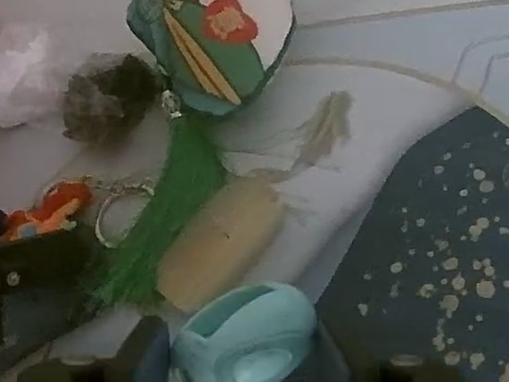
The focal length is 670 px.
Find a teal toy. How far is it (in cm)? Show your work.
Position in the image: (247, 339)
Endpoints: (182, 380), (312, 304)
Size in the image = √((312 − 182)² + (380 − 304)²) = 151 px
Physical size ≈ 3.0 cm
Depth = focal length × physical size ÷ size in the image = 670 × 3.0 ÷ 151 = 13.3 cm
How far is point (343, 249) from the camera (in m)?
0.22
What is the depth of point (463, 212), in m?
0.21
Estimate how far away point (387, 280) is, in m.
0.20
